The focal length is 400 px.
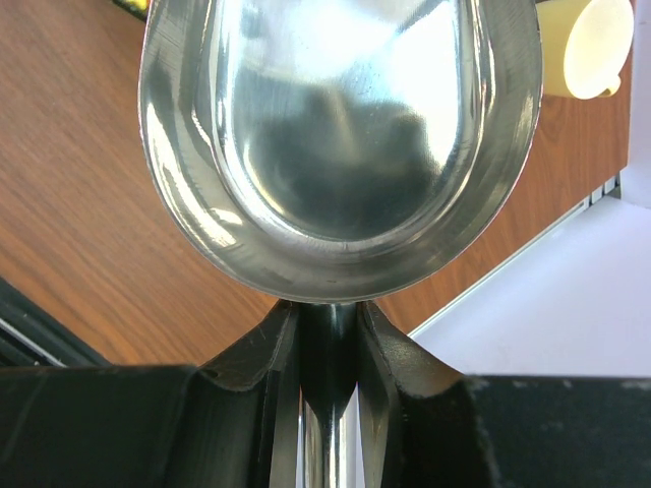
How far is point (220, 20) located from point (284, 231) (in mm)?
60

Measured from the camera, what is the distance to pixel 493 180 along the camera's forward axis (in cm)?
11.4

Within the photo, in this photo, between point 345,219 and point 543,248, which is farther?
point 543,248

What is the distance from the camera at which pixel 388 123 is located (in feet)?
0.370

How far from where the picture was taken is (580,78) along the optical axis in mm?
342

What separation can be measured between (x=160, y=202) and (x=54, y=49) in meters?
0.123

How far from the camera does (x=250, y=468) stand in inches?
2.61

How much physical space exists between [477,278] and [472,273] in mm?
14

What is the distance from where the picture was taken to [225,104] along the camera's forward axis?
0.112 m

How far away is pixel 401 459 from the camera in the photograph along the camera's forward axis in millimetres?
60

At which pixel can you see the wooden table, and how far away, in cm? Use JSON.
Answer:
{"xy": [81, 203], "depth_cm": 30.4}

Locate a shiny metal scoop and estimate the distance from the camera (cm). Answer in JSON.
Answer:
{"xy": [341, 131], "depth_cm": 11.2}

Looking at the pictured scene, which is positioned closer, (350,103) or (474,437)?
(474,437)

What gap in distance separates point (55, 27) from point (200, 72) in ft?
0.743

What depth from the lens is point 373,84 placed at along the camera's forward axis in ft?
0.363

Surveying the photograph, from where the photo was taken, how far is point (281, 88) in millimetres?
111

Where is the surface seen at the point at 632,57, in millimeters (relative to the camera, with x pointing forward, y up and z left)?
(521, 254, -393)

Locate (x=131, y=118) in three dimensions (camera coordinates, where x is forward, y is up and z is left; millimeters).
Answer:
(296, 99, 151)
